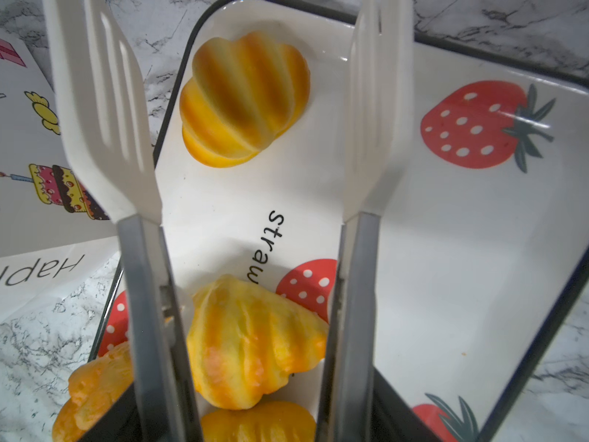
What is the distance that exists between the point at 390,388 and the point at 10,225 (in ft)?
0.639

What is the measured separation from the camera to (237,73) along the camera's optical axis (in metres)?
0.131

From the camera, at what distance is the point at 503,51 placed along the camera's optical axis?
159mm

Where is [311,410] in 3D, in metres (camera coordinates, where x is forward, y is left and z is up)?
(0.185, -0.011, -0.127)

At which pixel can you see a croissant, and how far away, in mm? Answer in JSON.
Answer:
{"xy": [248, 336], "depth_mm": 145}

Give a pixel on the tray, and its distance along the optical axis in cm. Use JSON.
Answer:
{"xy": [455, 248], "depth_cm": 16.7}

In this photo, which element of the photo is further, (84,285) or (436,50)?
(84,285)

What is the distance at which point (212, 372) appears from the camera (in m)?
0.140

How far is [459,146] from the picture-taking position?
0.532ft

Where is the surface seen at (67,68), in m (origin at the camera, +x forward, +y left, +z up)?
(0.055, 0.057, 0.036)

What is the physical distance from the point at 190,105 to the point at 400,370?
0.206 m

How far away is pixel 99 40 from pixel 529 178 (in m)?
0.214

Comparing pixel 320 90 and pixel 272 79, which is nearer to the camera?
pixel 272 79

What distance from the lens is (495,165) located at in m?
0.161

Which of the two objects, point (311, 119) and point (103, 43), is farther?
point (311, 119)

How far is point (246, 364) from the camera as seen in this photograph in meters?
0.144

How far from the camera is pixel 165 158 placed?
0.583 ft

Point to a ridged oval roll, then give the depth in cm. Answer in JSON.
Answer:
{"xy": [244, 99], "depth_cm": 13.3}

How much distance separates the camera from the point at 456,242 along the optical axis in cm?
16.7

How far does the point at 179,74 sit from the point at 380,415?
0.685 feet
